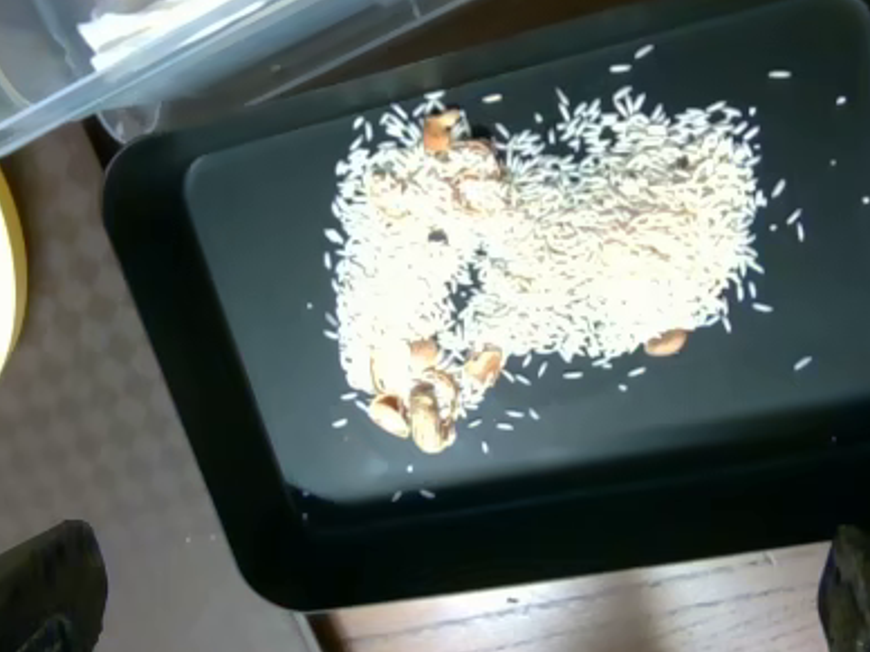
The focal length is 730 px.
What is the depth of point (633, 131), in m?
0.251
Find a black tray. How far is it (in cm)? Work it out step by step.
Position in the image: (745, 451)
Edges: (522, 39), (658, 561)
Apparent span = sqrt((658 - 522)^2 + (561 - 39)^2) = 539 px
Physical span: about 19.1 cm
Distance from the camera = focal length * physical span / apparent span = 730 * 19.1 / 539 = 25.9 cm
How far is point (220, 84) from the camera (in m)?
0.263
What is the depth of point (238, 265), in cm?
28.4
